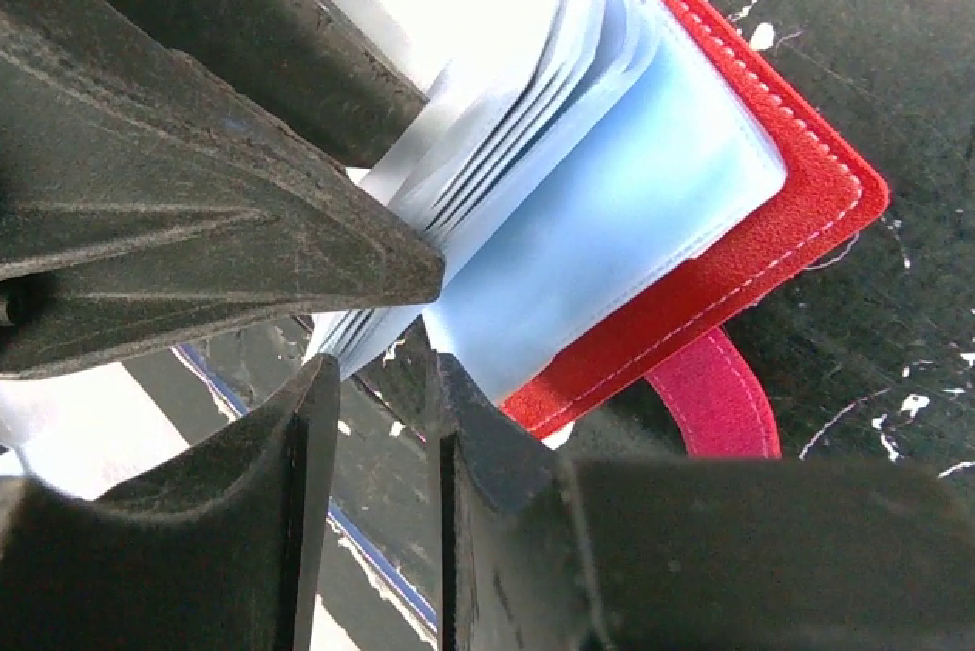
[request] Euclidean distance, fingertips → the red card holder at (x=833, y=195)? (Unit: centimeters)
[reply] 9.2
